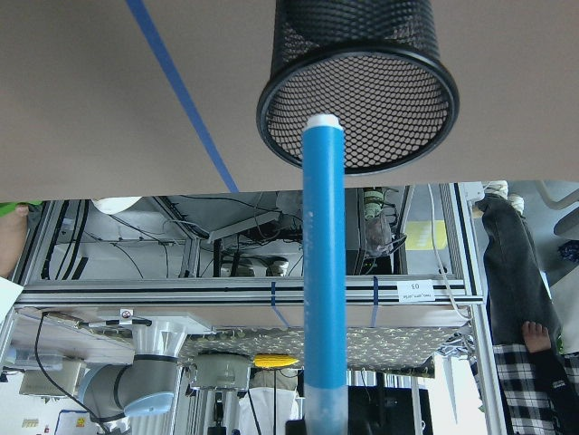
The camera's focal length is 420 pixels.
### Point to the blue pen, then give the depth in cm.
(324, 272), 13.9 cm

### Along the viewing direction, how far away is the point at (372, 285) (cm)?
100.8 cm.

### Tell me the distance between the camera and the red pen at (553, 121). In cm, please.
No red pen in view.

